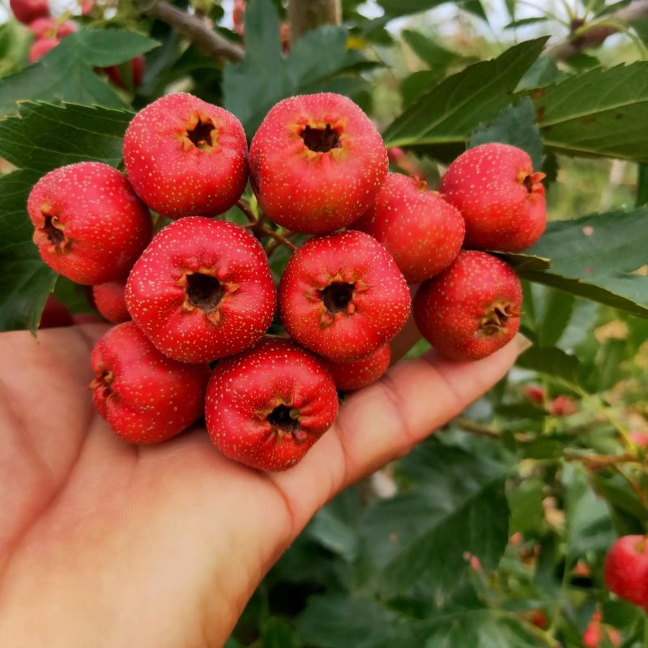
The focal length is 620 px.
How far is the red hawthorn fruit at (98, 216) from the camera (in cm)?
11.3
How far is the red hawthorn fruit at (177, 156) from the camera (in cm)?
10.9
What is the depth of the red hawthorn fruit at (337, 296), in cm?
10.7
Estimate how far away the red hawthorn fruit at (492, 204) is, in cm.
12.8
